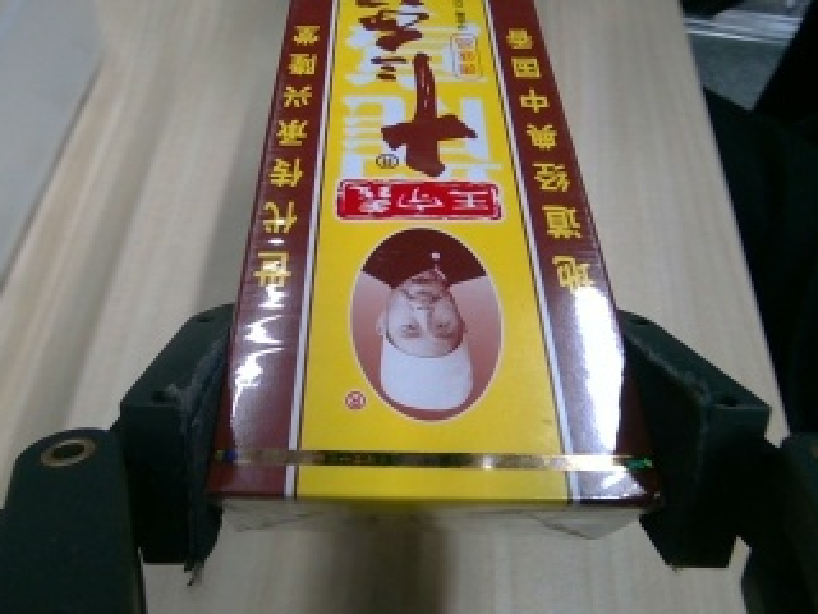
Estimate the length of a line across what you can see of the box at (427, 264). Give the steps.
Actual span ≈ 5.4 cm
Edges: (246, 260), (601, 268)
Span in pixels = √((601 − 246)² + (268 − 260)²) = 355 px
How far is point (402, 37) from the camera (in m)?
0.115
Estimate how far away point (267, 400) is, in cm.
7.3
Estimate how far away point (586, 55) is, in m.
0.222
